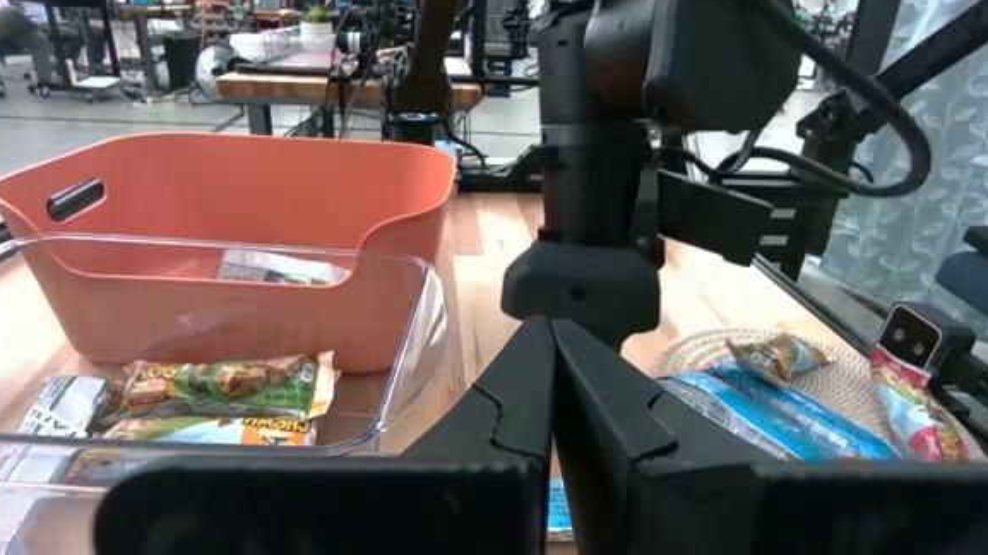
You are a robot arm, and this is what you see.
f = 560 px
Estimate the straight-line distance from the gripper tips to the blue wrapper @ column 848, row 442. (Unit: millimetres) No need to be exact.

269mm

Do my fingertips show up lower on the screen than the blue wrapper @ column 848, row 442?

no

